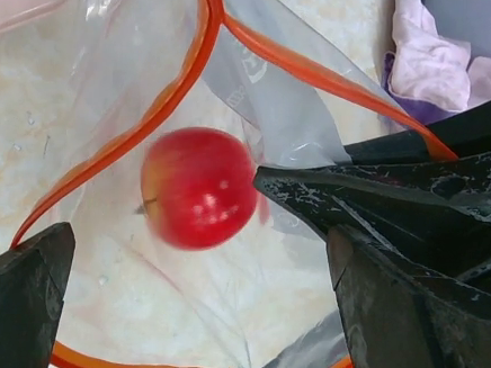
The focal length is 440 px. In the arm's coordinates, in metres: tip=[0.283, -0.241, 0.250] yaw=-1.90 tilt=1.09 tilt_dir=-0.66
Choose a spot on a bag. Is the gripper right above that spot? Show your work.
Bag: pixel (198, 280)
Where the gripper would land: (49, 235)
Error right in the picture ≈ 0.144 m
Error up in the picture ≈ -0.043 m
Picture right, in the arm's axes = (cos(yaw), sin(yaw)) = (cos(-1.90), sin(-1.90)) = (-0.323, -0.946)
Picture up, in the arm's axes = (-sin(yaw), cos(yaw)) = (0.946, -0.323)
Move = error right × picture right + error up × picture up = 0.144 × (-0.323, -0.946) + (-0.043) × (0.946, -0.323) = (-0.087, -0.122) m
Target = tip + move = (0.283, -0.241) + (-0.087, -0.122) = (0.196, -0.363) m
Distance to move = √((-0.087)² + (-0.122)²) = 0.150 m
Lined up (within 0.02 m)? 0.150 ≥ 0.02, so no
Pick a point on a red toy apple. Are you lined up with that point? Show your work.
Red toy apple: pixel (198, 172)
Where the gripper would land: (49, 235)
Error right in the picture ≈ 0.065 m
Error up in the picture ≈ 0.040 m
Picture right, in the arm's axes = (cos(yaw), sin(yaw)) = (cos(-1.90), sin(-1.90)) = (-0.323, -0.946)
Picture up, in the arm's axes = (-sin(yaw), cos(yaw)) = (0.946, -0.323)
Move = error right × picture right + error up × picture up = 0.065 × (-0.323, -0.946) + 0.040 × (0.946, -0.323) = (0.017, -0.074) m
Target = tip + move = (0.283, -0.241) + (0.017, -0.074) = (0.300, -0.315) m
Distance to move = √(0.017² + (-0.074)²) = 0.076 m
Lined up (within 0.02 m)? 0.076 ≥ 0.02, so no
